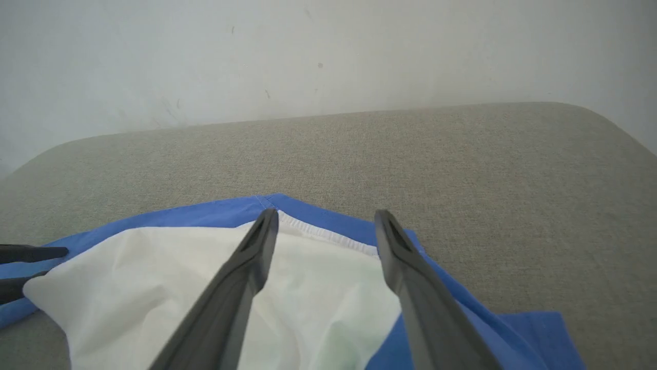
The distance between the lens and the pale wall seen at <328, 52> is 466 millimeters.
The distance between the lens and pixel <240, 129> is 416 millimeters.
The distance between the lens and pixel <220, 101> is 568 millimeters.
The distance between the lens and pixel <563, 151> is 276 millimeters.
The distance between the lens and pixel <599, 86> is 433 millimeters.
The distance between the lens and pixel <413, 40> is 434 millimeters.
